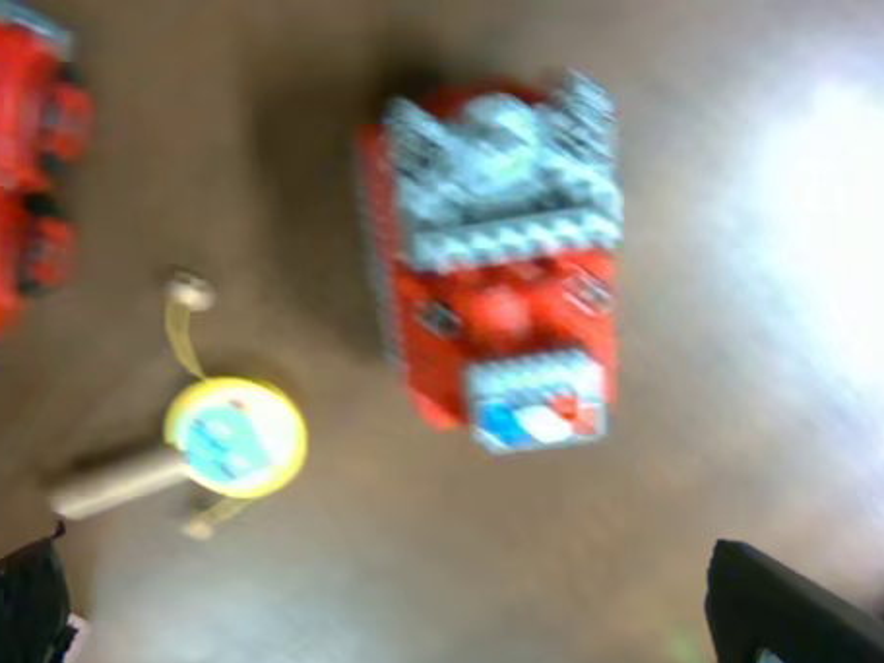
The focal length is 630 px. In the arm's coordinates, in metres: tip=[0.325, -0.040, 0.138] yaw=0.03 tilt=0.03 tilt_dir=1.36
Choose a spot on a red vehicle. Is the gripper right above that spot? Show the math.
Red vehicle: pixel (489, 177)
Spot straight below the gripper: (370, 285)
Gap right in the image: about 0.030 m
Gap up in the image: about 0.046 m
Image right, in the arm's axes = (cos(yaw), sin(yaw)) = (cos(0.03), sin(0.03)) = (1.000, 0.030)
Image up, in the arm's axes = (-sin(yaw), cos(yaw)) = (-0.030, 1.000)
Move = gap right * image right + gap up * image up = 0.030 * (1.000, 0.030) + 0.046 * (-0.030, 1.000) = (0.029, 0.047) m
Goal = tip + move = (0.325, -0.040) + (0.029, 0.047) = (0.354, 0.007) m
Distance to move = sqrt(0.029^2 + 0.047^2) = 0.055 m
Lined up (within 0.02 m)? 0.055 >= 0.02, so no
